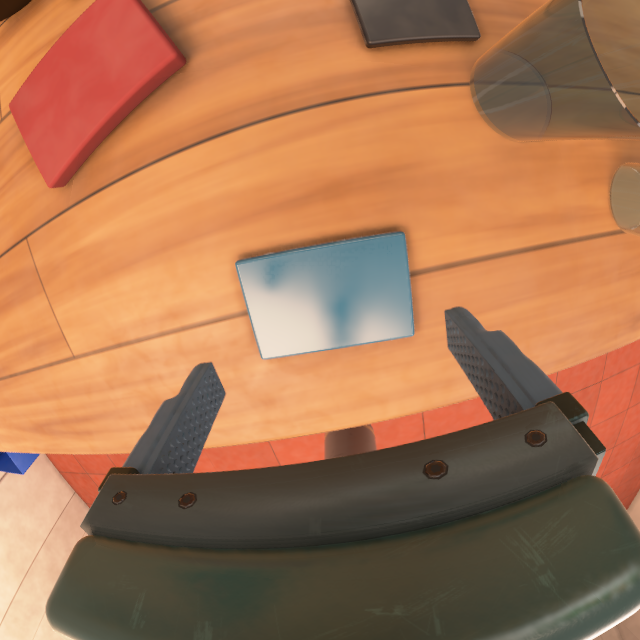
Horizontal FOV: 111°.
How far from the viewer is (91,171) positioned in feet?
0.660

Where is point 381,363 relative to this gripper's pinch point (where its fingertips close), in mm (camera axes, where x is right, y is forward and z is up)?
(45, 109, -18)

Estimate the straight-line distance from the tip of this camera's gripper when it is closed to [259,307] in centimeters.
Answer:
9.9

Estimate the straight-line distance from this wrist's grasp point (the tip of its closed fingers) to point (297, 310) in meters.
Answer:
0.089

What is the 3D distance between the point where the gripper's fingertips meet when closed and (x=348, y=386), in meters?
0.125

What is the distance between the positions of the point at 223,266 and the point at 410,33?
212 mm

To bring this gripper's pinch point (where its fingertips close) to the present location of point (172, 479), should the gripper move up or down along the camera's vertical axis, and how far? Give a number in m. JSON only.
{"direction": "down", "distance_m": 0.021}

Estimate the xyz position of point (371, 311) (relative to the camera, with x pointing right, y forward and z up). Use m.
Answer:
(0.037, 0.235, 0.006)

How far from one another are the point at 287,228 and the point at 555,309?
0.235m

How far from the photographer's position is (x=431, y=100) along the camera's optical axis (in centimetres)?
18.2

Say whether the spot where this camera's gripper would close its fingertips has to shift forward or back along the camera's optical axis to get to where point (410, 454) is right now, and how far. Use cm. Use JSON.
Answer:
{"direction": "back", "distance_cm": 9.3}

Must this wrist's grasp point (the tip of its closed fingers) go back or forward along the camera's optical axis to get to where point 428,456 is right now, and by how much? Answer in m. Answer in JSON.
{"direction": "back", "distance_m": 0.095}

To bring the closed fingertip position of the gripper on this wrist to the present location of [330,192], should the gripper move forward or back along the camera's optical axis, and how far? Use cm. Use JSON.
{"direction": "forward", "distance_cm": 5.9}

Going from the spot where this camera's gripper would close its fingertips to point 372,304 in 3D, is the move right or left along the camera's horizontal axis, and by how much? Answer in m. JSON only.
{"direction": "right", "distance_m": 0.033}

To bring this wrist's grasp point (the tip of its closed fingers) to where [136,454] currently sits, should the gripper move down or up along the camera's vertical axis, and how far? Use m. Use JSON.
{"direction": "down", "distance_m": 0.030}

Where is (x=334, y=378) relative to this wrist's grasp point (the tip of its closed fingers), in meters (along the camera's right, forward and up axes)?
(0.008, 0.115, -0.031)

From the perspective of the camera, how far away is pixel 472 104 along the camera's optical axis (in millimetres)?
181

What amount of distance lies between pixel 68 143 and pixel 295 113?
172mm

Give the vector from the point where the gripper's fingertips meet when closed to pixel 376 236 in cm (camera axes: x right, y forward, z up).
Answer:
(3.4, 6.3, 7.2)

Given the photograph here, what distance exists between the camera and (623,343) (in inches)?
9.89
